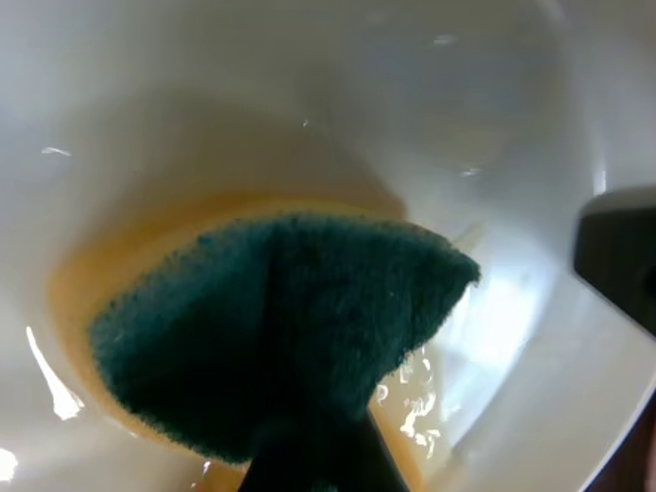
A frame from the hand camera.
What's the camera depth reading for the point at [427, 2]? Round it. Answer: 8 cm.
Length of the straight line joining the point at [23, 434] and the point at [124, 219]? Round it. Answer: 5 cm.
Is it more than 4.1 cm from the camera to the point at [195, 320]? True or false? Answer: True.
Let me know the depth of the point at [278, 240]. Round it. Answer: 8 cm.
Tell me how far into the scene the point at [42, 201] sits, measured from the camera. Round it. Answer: 8 cm.
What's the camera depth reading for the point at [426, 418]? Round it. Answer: 12 cm.
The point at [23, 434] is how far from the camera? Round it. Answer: 9 cm.
